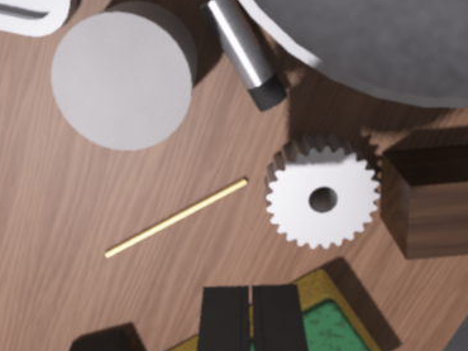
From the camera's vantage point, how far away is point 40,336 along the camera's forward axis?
0.280 m

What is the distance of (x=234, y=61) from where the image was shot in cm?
21.2

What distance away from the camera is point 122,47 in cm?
17.5

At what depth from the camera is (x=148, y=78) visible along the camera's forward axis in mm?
179

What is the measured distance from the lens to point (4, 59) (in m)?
0.222

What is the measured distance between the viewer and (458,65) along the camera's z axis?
176 mm

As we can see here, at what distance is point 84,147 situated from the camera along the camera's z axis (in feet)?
0.781

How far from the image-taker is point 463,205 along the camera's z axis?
20.8 centimetres

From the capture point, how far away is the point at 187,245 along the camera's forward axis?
260 mm
